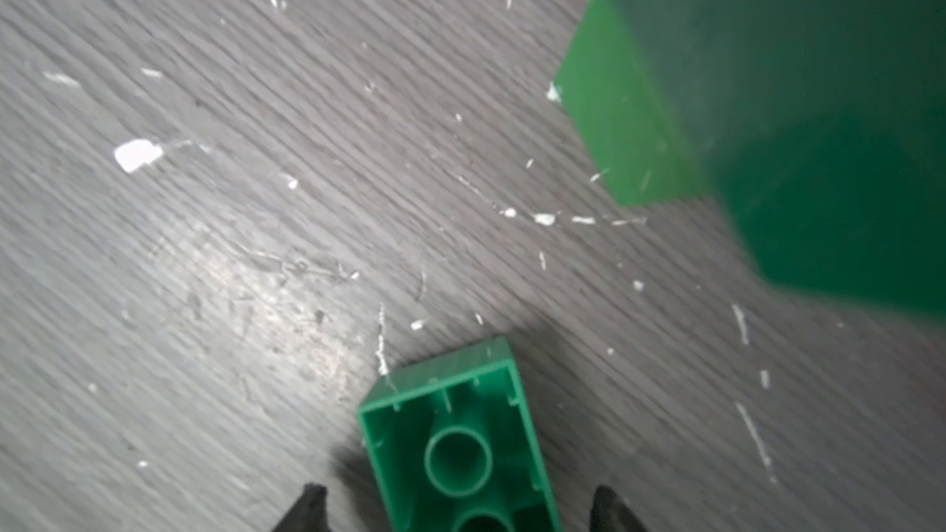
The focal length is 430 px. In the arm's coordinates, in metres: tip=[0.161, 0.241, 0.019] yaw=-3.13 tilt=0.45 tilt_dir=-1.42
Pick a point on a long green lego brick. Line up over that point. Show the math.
Long green lego brick: at (455, 457)
Where the gripper would land: (470, 505)
Gap right in the picture ~ -0.003 m
Gap up in the picture ~ 0.013 m
Picture right, in the arm's axes = (cos(yaw), sin(yaw)) = (cos(-3.13), sin(-3.13)) = (-1.000, -0.012)
Picture up, in the arm's axes = (-sin(yaw), cos(yaw)) = (0.012, -1.000)
Move = gap right * picture right + gap up * picture up = -0.003 * (-1.000, -0.012) + 0.013 * (0.012, -1.000) = (0.003, -0.013) m
New position = tip + move = (0.161, 0.241) + (0.003, -0.013) = (0.164, 0.228) m
Distance to move = sqrt(0.003**2 + (-0.013)**2) = 0.013 m
Lined up to begin with (within 0.02 m)? 0.013 < 0.02, so yes
